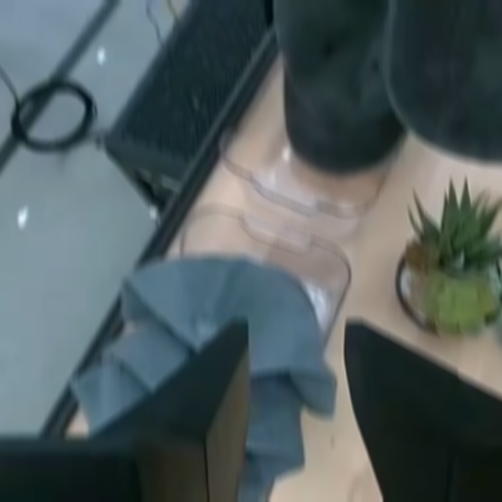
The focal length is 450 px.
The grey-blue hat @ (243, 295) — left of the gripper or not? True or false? True
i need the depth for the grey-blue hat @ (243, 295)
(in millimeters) Approximately 372 millimetres
